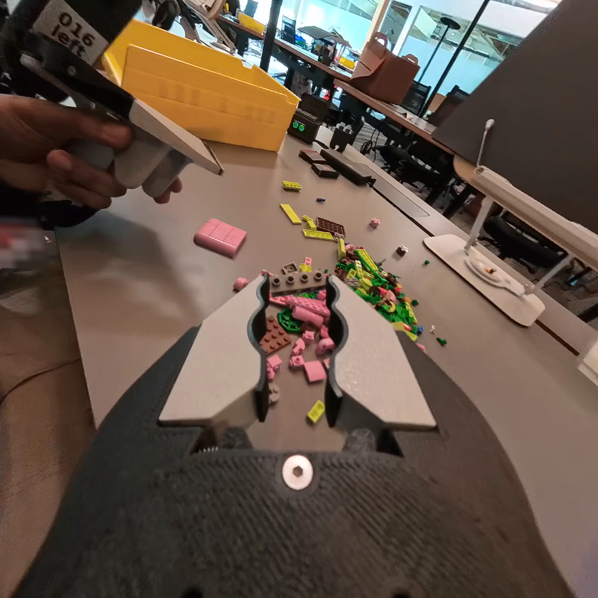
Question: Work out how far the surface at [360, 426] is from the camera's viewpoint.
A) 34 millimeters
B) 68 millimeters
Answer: B) 68 millimeters

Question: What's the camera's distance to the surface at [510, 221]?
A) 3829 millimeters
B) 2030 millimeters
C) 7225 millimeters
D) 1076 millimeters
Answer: B) 2030 millimeters

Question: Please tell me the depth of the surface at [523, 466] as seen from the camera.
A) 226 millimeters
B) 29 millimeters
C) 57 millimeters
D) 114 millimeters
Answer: A) 226 millimeters

